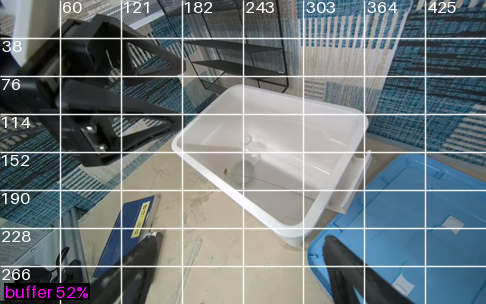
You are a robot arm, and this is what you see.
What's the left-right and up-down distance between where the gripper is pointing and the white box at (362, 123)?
right by 19.7 cm, up by 0.0 cm
